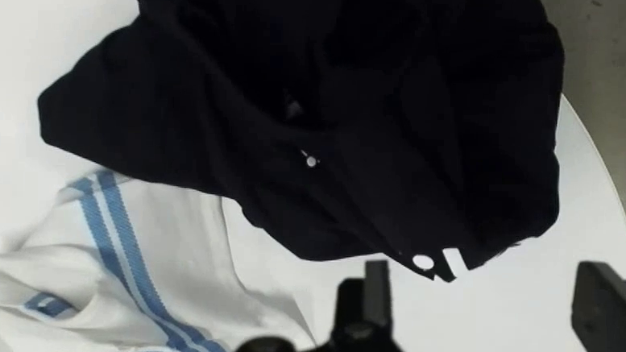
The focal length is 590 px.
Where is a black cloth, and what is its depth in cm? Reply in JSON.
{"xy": [325, 85], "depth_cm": 29.6}
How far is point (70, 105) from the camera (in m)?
0.355
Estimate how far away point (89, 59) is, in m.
0.356
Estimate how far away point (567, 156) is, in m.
0.455
